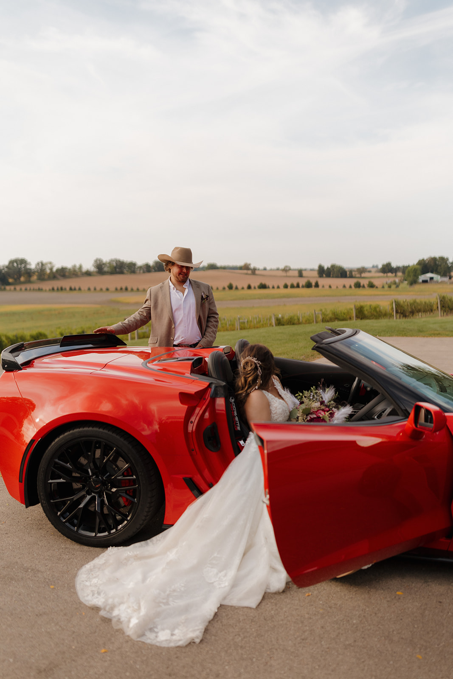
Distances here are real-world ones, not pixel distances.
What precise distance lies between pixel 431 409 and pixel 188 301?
3157 mm

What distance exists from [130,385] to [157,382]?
165mm

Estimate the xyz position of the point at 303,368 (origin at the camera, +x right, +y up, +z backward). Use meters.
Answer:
(0.62, -0.24, -3.96)

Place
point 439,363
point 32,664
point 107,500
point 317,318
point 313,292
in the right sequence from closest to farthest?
point 32,664
point 107,500
point 439,363
point 317,318
point 313,292

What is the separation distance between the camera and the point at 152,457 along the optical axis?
2.93m

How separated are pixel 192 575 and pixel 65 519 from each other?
97cm

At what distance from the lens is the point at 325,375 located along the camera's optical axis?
3.90 m

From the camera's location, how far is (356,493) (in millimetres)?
2236

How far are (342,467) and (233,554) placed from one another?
36.0 inches

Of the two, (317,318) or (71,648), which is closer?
(71,648)

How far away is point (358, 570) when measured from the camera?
271cm

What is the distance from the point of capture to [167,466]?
2.90 metres

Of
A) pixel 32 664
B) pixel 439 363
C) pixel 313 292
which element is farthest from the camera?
pixel 313 292

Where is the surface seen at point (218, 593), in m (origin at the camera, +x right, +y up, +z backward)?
(-0.04, -1.30, -2.51)

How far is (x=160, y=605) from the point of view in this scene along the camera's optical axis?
2.42 m

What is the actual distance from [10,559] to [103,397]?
1.14 meters

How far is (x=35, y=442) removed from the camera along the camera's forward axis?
3113 millimetres

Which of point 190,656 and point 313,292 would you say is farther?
point 313,292

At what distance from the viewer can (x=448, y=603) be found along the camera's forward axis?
7.90ft

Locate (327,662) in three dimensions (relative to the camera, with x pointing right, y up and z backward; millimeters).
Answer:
(424, -1351, -2053)

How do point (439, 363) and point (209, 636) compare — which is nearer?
point (209, 636)

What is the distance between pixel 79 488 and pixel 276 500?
61.3 inches

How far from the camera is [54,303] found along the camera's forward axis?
1152 inches
